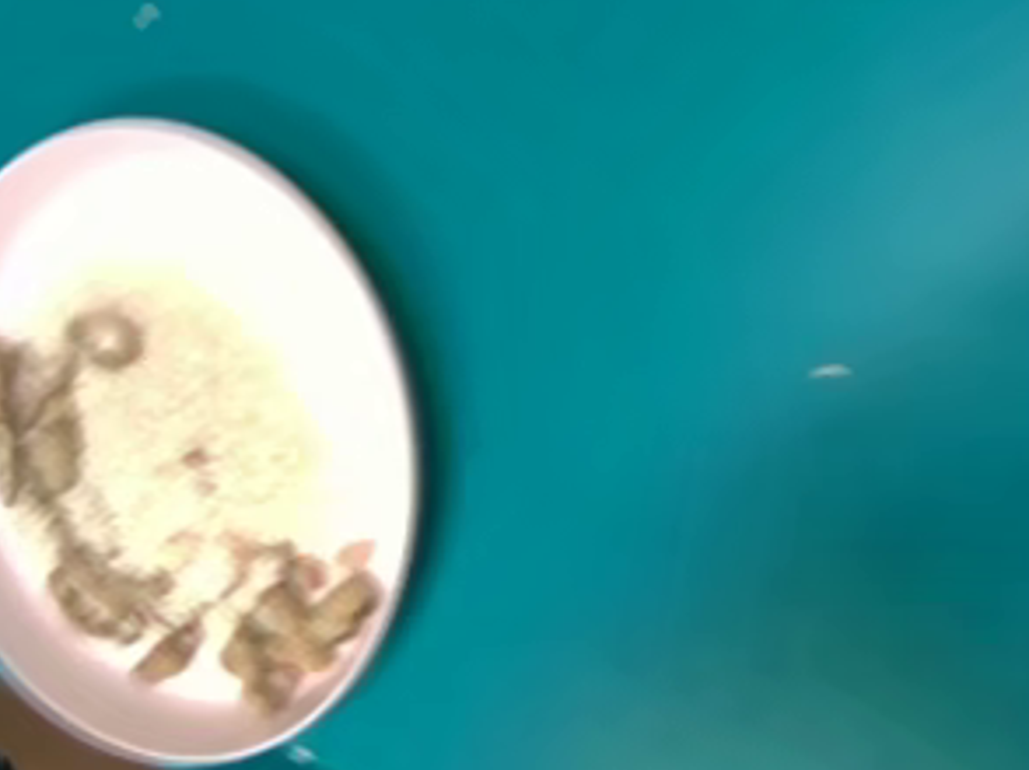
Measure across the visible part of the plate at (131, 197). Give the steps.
Real size ≈ 18.8 cm
Edges: (77, 131), (246, 753)
Size in the image = √((246 − 77)² + (753 − 131)²) = 645 px
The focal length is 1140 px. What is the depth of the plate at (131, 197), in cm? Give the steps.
Distance = focal length × real size ÷ size in the image = 1140 × 18.8 ÷ 645 = 33.2 cm
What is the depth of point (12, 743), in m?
0.393
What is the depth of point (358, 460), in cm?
32.0
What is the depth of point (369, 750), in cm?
33.4
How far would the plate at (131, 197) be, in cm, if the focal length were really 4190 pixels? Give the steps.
Distance = focal length × real size ÷ size in the image = 4190 × 18.8 ÷ 645 = 122.1 cm
